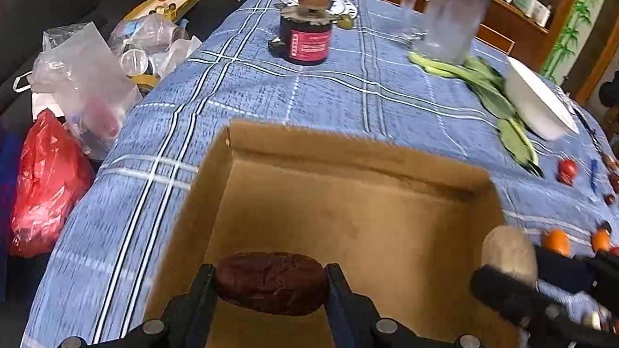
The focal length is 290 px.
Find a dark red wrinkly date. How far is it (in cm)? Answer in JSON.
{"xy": [270, 289], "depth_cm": 10.1}
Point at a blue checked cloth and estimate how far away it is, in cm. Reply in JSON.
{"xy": [318, 96], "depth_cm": 25.2}
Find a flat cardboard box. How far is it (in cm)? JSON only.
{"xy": [346, 208], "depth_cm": 19.2}
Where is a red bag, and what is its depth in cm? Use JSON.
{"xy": [47, 185], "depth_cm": 40.1}
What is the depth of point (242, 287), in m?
0.10
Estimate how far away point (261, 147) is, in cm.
19.6
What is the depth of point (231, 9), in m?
0.83
